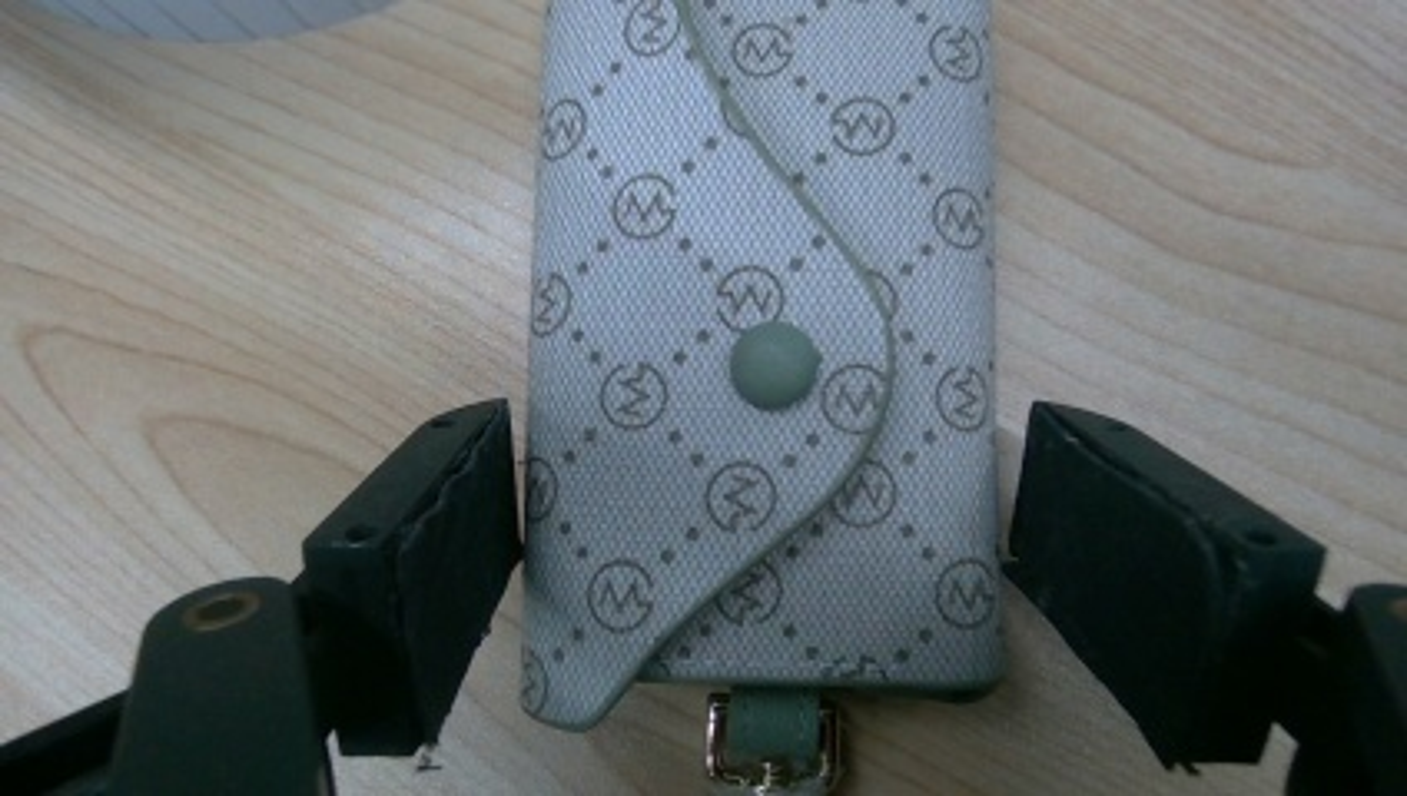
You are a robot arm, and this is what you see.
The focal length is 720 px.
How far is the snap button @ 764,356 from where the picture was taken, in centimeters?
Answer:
8.6 cm
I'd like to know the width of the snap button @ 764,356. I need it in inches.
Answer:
0.4 in
